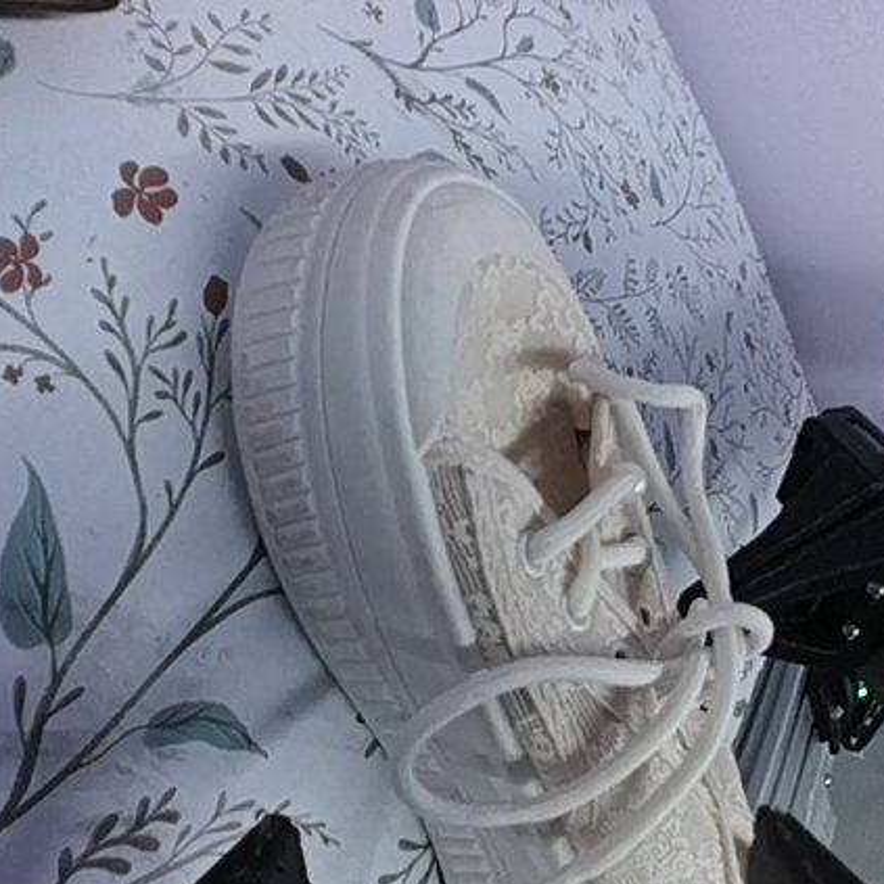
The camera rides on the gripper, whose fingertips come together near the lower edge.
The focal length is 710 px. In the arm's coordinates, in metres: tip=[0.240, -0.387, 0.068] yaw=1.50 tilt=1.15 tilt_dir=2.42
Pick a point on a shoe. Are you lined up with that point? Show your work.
Shoe: at (454, 469)
Where the gripper would land if lowered vertically: (275, 814)
Error right in the image ≈ 0.002 m
Error up in the image ≈ 0.063 m
Image right, in the arm's axes = (cos(yaw), sin(yaw)) = (cos(1.50), sin(1.50)) = (0.071, 0.997)
Image up, in the arm's axes = (-sin(yaw), cos(yaw)) = (-0.997, 0.071)
Move = error right * image right + error up * image up = 0.002 * (0.071, 0.997) + 0.063 * (-0.997, 0.071) = (-0.063, 0.006) m
New position = tip + move = (0.240, -0.387) + (-0.063, 0.006) = (0.177, -0.381) m
Distance to move = sqrt((-0.063)^2 + 0.006^2) = 0.063 m
Lined up (within 0.02 m)? 0.063 >= 0.02, so no
